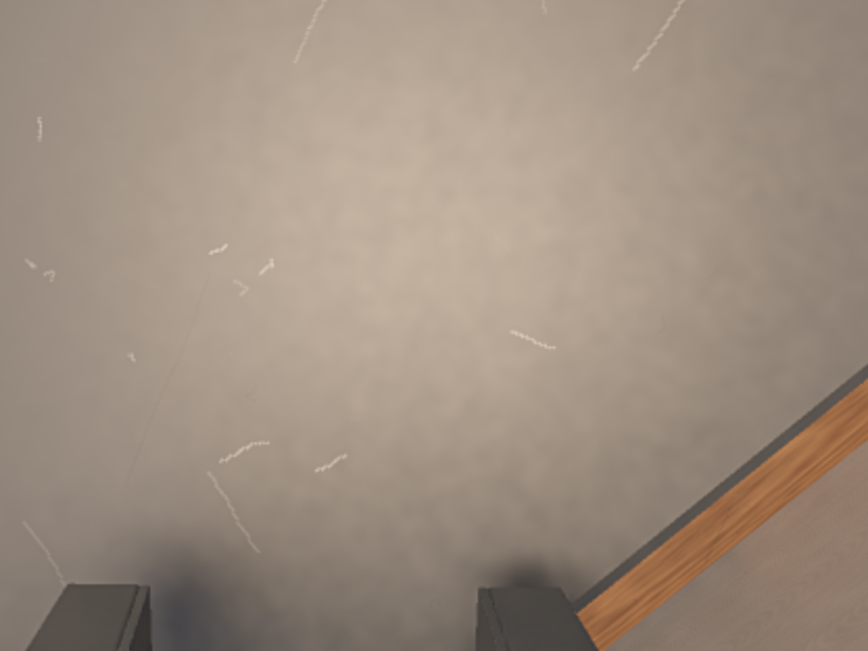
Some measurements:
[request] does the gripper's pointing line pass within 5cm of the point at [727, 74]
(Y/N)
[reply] N
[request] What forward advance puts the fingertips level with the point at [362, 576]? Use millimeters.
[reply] 15mm
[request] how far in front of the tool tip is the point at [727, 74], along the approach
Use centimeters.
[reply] 2.1cm
